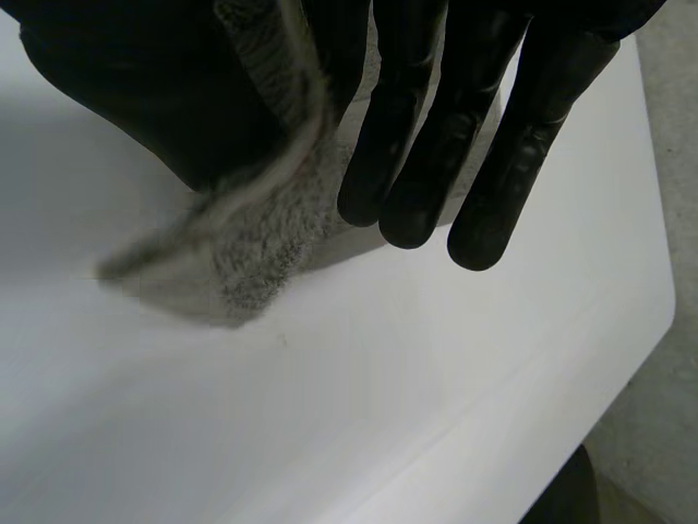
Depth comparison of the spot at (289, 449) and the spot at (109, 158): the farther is the spot at (289, 449).
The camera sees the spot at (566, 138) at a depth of 44.6cm.
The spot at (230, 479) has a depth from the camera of 23.3cm.
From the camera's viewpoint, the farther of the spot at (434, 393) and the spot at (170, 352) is the spot at (434, 393).
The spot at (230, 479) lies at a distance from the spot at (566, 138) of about 43.9cm.
